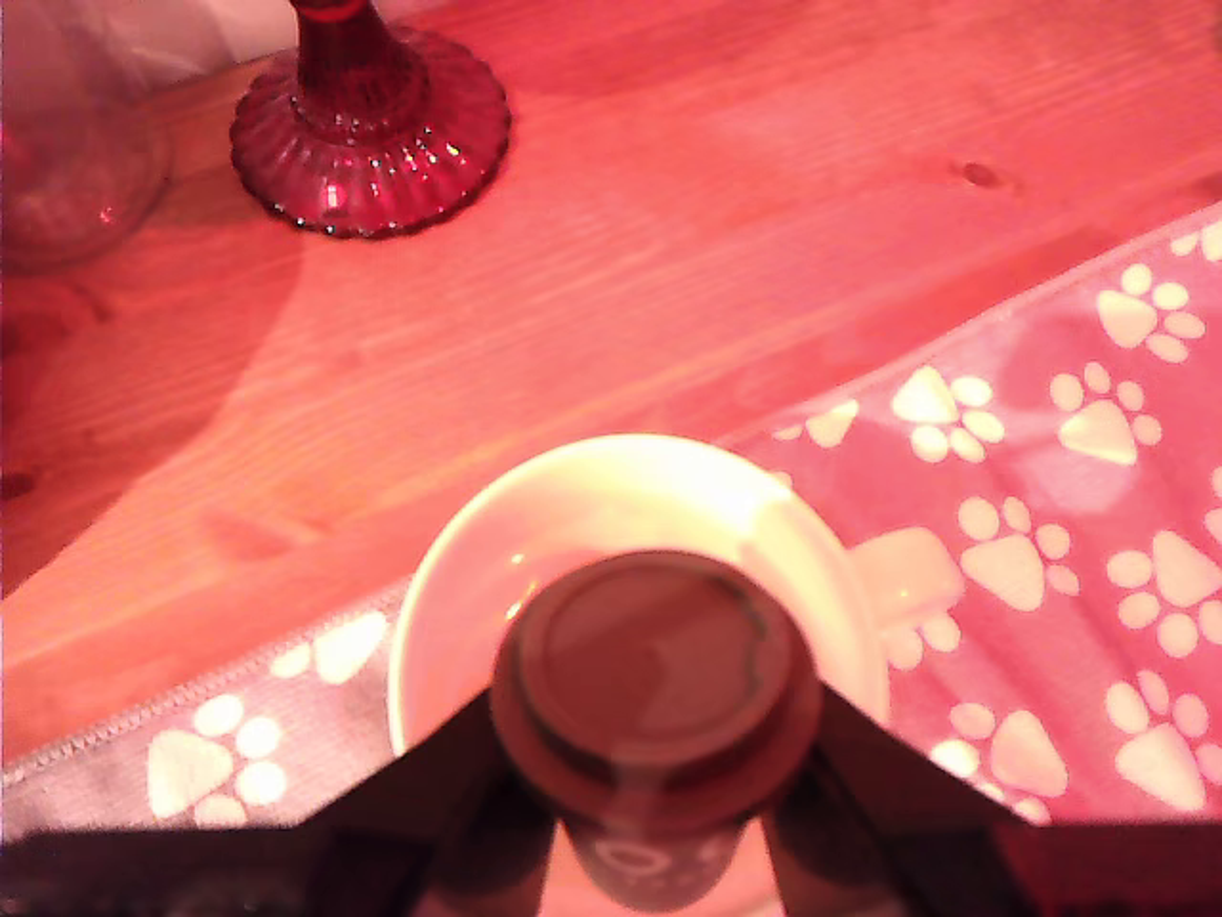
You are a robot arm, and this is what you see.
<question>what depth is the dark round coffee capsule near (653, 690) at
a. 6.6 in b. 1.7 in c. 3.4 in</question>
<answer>c</answer>
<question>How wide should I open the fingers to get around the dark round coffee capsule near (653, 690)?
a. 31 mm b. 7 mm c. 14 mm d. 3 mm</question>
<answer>a</answer>
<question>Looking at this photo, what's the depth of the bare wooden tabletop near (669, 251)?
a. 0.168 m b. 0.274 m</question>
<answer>b</answer>
